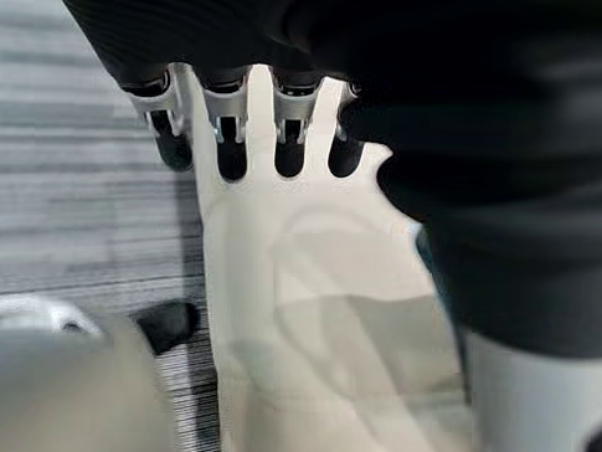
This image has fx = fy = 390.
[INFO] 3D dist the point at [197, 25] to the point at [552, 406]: 10cm
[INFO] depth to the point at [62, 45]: 69cm
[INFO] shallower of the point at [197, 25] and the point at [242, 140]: The point at [197, 25]
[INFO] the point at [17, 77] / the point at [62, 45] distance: 10cm
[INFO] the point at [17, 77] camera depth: 64cm
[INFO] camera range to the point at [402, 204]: 7cm
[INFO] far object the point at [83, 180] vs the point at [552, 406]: The point at [83, 180]
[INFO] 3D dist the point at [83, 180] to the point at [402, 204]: 67cm
